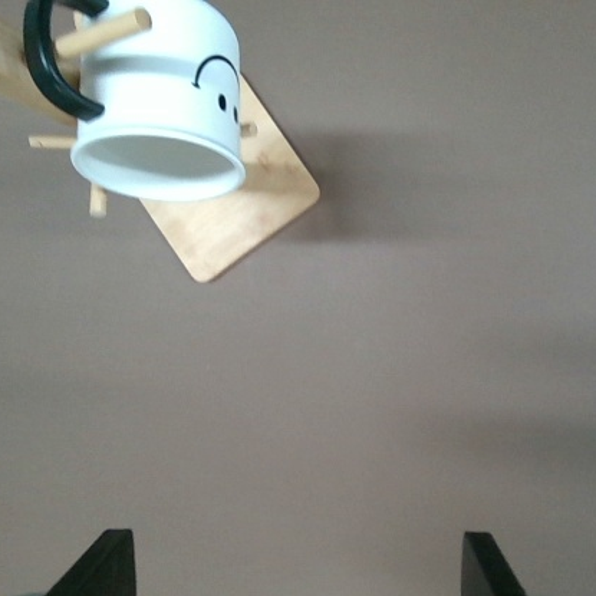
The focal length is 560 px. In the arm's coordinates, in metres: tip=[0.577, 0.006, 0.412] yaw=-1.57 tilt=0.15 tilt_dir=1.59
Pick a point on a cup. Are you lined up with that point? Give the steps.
Cup: at (164, 101)
Going straight down, the gripper lands at: (384, 374)
Error right in the picture: about -0.090 m
Error up in the picture: about 0.177 m
Picture right, in the arm's axes = (cos(yaw), sin(yaw)) = (cos(-1.57), sin(-1.57)) = (0.001, -1.000)
Picture up, in the arm's axes = (-sin(yaw), cos(yaw)) = (1.000, 0.001)
Move = error right * picture right + error up * picture up = -0.090 * (0.001, -1.000) + 0.177 * (1.000, 0.001) = (0.177, 0.090) m
New position = tip + move = (0.577, 0.006) + (0.177, 0.090) = (0.754, 0.096) m
Length of the move = sqrt(0.177^2 + 0.090^2) = 0.199 m
Lined up (within 0.02 m)? 0.199 >= 0.02, so no
